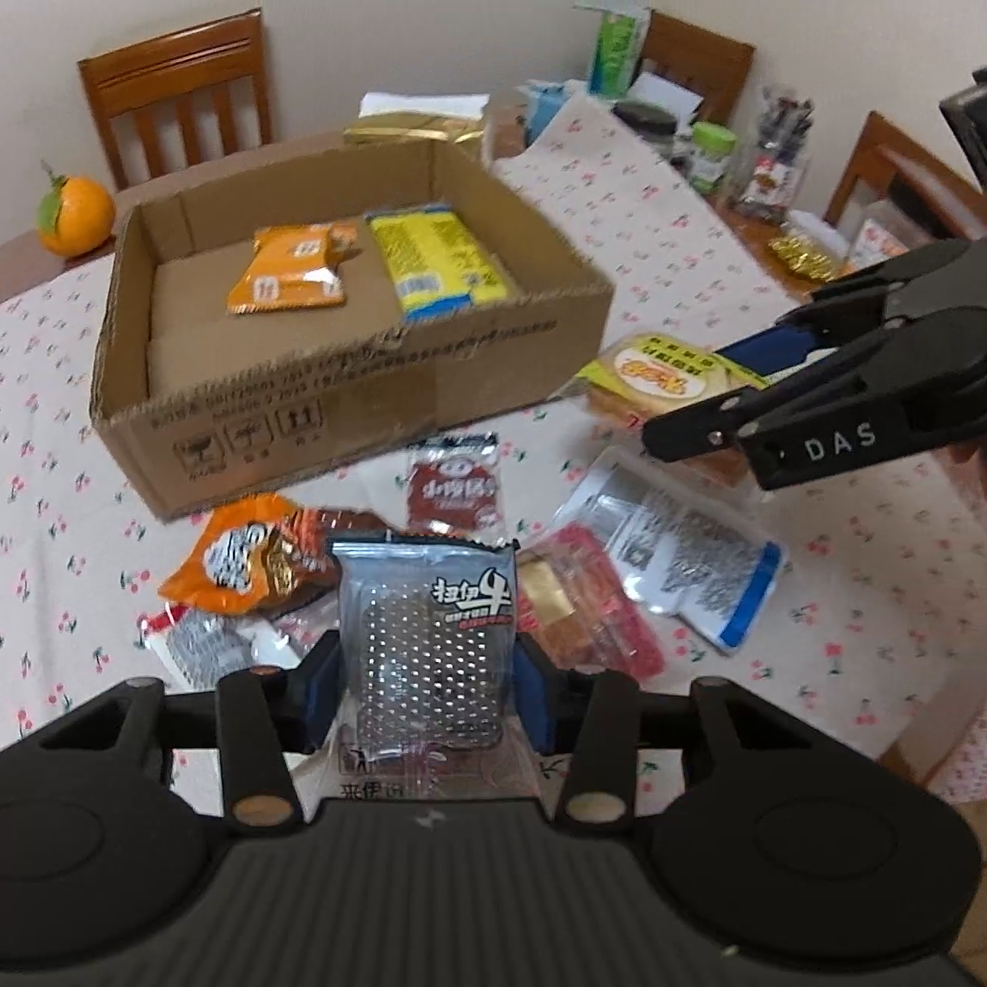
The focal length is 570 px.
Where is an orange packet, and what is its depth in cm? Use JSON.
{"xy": [292, 270], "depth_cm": 31.7}
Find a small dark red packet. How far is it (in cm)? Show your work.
Position in the image: (455, 490)
Edge pixels: (407, 487), (499, 487)
Size in the image = 499 - 407 = 92 px
Actual size ≈ 4.5 cm
Distance from the camera = focal length · actual size / size in the image = 570 · 4.5 / 92 = 27.9 cm
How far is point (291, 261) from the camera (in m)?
0.321
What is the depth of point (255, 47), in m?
0.818
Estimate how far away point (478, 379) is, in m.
0.271
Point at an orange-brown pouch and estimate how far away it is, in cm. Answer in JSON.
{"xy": [250, 555], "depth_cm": 24.1}
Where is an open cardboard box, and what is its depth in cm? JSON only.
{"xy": [361, 388], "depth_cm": 24.7}
